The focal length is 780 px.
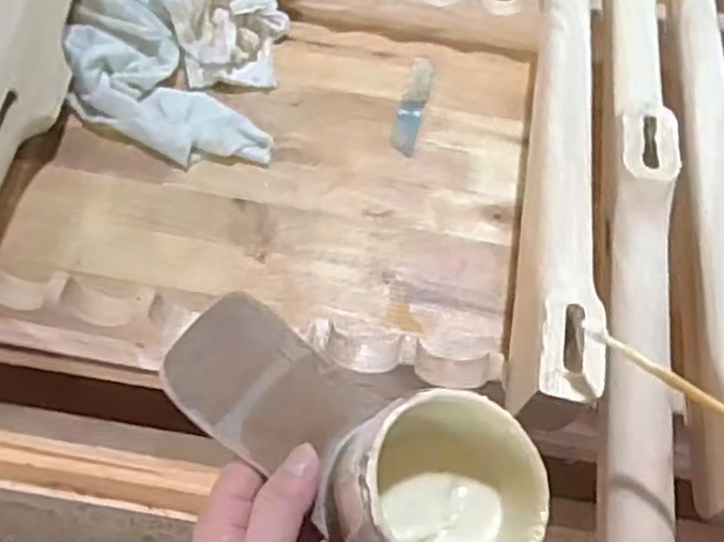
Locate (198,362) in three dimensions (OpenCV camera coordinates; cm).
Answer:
(-7.2, 4.1, 34.4)

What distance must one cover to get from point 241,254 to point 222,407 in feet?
0.62

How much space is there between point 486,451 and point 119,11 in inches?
17.62

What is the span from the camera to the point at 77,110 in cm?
57.1

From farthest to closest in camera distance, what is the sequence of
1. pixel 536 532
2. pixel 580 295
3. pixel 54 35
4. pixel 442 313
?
pixel 54 35 > pixel 442 313 > pixel 580 295 > pixel 536 532

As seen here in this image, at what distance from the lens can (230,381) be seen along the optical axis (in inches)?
13.63

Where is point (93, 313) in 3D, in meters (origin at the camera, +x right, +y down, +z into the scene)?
(-0.152, 0.024, 0.443)

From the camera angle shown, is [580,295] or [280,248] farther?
[280,248]

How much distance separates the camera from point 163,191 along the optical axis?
0.54m

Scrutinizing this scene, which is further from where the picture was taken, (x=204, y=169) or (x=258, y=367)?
(x=204, y=169)

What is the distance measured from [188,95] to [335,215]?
0.14m

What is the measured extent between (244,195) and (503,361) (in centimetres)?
22.1

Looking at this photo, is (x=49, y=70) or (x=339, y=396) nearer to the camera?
(x=339, y=396)

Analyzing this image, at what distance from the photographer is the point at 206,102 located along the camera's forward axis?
572 millimetres

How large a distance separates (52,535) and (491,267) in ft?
1.28

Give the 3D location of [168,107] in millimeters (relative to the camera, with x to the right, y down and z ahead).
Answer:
(-140, -118, 564)

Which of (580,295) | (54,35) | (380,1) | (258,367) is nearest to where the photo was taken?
(258,367)

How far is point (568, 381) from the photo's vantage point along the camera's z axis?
369mm

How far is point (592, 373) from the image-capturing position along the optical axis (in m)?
0.37

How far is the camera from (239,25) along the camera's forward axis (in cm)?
59.6

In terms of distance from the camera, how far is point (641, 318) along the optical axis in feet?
1.38

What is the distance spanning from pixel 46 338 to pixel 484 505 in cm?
28.4

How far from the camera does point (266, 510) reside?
31.1cm
